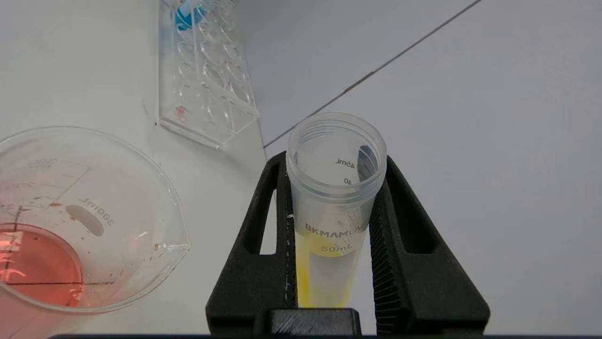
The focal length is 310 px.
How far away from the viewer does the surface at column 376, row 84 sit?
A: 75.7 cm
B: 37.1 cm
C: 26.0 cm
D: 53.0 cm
B
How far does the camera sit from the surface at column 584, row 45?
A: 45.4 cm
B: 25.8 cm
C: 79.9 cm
B
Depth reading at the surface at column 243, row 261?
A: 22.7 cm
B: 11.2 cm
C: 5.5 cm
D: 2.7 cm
B
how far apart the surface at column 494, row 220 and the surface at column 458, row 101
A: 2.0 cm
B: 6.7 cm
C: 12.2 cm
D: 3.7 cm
C
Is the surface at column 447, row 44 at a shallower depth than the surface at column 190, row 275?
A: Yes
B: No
B
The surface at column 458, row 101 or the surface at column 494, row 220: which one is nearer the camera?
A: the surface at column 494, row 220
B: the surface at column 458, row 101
A
